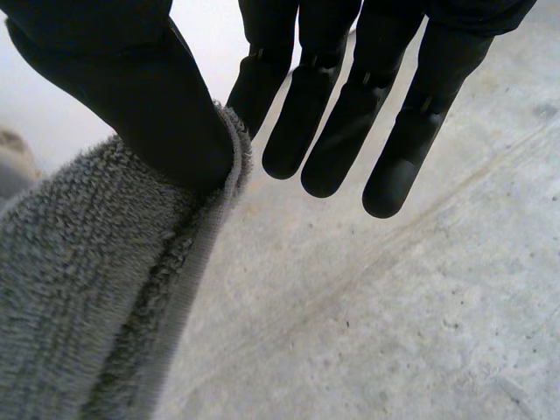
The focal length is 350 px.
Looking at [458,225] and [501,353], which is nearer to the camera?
[501,353]

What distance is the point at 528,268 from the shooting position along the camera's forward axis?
60.7 centimetres

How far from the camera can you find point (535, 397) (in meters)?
0.521

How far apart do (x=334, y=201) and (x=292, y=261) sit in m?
0.163

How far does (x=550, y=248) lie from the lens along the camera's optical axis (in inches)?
24.11

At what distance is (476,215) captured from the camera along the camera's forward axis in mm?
675

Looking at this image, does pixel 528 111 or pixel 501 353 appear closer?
pixel 501 353

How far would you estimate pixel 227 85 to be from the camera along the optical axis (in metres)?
0.963

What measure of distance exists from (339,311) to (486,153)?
46.0 cm

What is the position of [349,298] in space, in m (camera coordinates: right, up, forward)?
(0.139, -0.176, 0.661)

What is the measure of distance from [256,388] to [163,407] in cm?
18.8

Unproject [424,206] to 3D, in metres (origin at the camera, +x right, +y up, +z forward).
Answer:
(0.305, 0.000, 0.710)

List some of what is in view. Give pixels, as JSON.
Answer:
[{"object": "grey towel", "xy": [87, 306]}]

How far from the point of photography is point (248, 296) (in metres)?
0.714

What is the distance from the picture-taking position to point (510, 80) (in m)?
0.805

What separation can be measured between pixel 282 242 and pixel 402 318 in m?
0.282

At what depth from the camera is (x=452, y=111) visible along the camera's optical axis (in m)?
0.805
